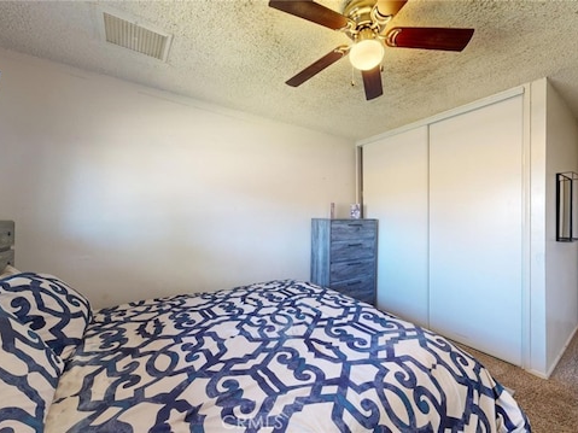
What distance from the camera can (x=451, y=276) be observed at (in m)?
2.38

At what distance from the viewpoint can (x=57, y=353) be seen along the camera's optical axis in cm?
121

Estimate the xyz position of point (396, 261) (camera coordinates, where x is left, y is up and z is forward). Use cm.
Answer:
(-130, -53, 294)

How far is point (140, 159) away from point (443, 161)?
2755mm

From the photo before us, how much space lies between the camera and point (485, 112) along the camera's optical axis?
83.3 inches

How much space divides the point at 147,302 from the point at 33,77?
5.68ft

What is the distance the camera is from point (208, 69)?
2.02 metres

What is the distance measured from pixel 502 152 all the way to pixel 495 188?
0.31 meters

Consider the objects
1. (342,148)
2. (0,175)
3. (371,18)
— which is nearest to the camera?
(371,18)

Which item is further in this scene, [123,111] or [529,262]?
[123,111]

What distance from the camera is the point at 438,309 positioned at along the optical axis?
249 cm

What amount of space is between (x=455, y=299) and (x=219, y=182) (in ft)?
8.35

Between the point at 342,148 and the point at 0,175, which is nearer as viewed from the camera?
the point at 0,175

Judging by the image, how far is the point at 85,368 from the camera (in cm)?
113

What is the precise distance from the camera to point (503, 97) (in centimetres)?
197

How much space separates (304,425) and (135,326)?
118 centimetres

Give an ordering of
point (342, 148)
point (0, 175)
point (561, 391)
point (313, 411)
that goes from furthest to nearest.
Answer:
point (342, 148) > point (0, 175) > point (561, 391) > point (313, 411)

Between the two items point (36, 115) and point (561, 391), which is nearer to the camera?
point (561, 391)

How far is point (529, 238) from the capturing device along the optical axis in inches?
71.4

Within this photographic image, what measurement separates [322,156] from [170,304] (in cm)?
226

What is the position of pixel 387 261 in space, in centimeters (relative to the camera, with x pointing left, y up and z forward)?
(-123, -54, 305)

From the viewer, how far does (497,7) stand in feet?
3.96

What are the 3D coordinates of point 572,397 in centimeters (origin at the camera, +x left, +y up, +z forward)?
(-188, -120, 149)
